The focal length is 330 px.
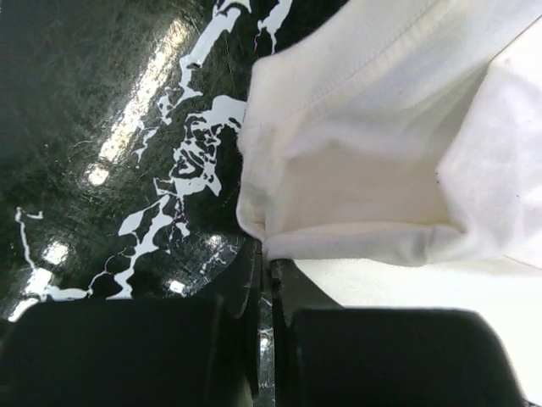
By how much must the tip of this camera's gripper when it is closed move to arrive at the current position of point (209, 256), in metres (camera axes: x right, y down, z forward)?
(-0.028, 0.005, 0.009)

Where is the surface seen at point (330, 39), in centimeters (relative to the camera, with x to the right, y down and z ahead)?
(2.2, -6.3, 12.4)

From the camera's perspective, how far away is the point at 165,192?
0.144 meters

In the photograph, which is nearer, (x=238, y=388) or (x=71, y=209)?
(x=238, y=388)

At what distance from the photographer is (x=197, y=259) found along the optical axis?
0.521 ft

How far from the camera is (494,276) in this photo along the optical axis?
0.547ft

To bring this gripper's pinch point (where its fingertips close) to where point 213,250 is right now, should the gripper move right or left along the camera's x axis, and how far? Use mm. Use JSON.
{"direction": "left", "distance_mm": 26}

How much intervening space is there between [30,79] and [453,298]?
214 mm

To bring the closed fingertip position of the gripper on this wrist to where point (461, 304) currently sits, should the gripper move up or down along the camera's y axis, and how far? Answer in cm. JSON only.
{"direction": "down", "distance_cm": 3.3}

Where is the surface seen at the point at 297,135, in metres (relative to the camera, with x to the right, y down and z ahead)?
(0.010, -0.029, 0.135)

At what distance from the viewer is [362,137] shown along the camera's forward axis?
0.135 meters

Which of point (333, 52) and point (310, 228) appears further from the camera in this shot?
point (310, 228)

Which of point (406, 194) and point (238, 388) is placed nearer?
point (238, 388)

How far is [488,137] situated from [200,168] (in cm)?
12.0

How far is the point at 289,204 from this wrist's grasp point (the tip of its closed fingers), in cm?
2.3

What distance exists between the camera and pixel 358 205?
5.75 inches

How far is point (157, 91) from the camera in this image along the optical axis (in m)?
0.127

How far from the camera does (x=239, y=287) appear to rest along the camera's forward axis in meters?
0.090

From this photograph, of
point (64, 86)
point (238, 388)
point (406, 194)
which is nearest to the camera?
point (238, 388)

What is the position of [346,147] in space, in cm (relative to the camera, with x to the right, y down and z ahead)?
(3.1, -2.5, 13.6)

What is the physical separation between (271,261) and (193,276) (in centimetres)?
6.3

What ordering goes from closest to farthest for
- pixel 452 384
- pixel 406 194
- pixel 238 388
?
1. pixel 452 384
2. pixel 238 388
3. pixel 406 194

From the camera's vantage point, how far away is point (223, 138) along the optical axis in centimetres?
13.6

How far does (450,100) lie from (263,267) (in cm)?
10.1

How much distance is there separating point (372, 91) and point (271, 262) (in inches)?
3.05

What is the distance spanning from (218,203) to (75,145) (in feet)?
0.203

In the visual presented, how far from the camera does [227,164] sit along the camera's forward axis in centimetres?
14.1
